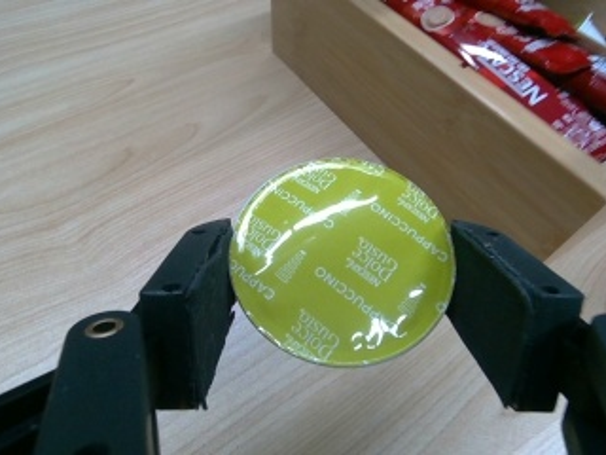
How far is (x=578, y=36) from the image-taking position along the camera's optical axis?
194 mm

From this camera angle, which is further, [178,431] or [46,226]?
[46,226]

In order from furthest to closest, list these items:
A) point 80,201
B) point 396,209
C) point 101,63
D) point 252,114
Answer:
point 101,63 → point 252,114 → point 80,201 → point 396,209

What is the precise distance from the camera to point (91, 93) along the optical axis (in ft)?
0.882

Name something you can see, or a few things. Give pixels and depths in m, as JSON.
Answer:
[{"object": "capsule", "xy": [343, 258], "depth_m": 0.084}, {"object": "red sachets", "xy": [550, 71], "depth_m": 0.175}]

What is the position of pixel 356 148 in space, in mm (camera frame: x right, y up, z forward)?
(33, 48, 251)

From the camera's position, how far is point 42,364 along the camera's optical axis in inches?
6.85

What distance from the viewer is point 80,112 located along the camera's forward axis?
0.849 ft

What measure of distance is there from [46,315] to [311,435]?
13.0 centimetres

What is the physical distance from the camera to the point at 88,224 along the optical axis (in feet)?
0.700

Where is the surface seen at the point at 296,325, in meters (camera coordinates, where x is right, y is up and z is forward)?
(-0.001, -0.019, 0.079)

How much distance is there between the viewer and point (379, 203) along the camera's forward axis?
9.0 cm

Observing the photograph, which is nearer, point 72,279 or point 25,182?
point 72,279

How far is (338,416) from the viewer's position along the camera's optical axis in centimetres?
16.9

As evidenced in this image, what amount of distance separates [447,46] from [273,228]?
0.483 ft

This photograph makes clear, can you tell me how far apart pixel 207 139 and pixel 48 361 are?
144 mm

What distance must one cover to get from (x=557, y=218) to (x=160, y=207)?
0.187 metres

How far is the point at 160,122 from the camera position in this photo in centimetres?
25.7
